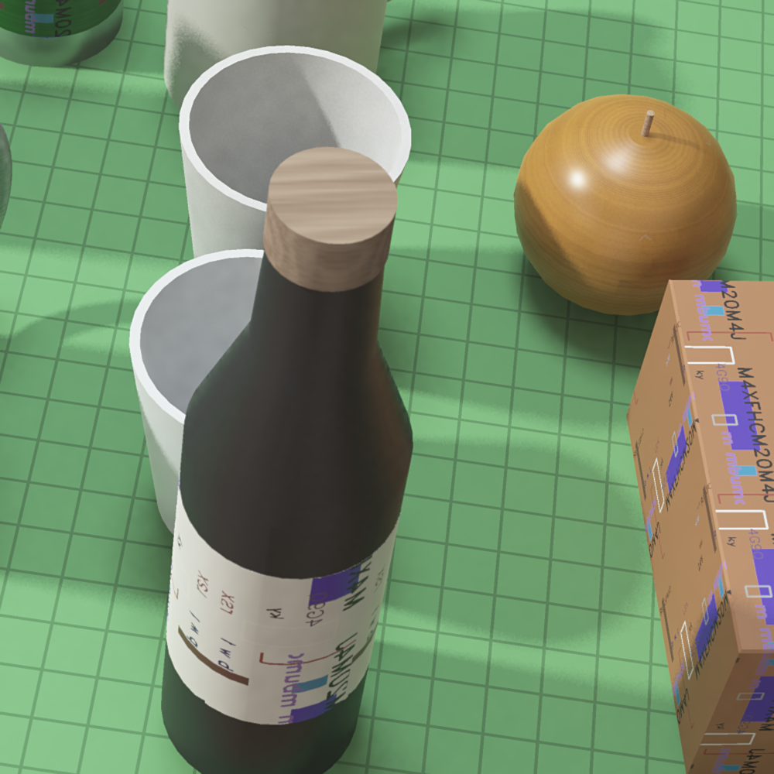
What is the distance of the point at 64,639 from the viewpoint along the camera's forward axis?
76.5 centimetres

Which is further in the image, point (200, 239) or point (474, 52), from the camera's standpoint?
point (474, 52)

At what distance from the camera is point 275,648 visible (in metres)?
0.677

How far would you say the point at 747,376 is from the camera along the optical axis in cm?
76.4

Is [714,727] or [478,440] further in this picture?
[478,440]

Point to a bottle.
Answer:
[290,489]

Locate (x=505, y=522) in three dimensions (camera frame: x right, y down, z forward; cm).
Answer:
(3.8, 4.4, 81.1)

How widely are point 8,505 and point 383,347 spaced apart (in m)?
0.141

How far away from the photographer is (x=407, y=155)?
78.6 cm

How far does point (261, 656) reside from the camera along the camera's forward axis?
68.1cm

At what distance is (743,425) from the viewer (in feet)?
2.469

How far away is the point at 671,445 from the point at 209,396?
7.84 inches

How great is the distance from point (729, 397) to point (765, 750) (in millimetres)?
107

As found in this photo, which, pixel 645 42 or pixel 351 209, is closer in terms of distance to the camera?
pixel 351 209

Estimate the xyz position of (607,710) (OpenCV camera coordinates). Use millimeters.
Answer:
(68, 100, 771)

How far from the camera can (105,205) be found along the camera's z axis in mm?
874

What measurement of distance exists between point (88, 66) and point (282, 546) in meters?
0.328

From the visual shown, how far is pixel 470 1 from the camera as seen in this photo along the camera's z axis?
3.143 ft
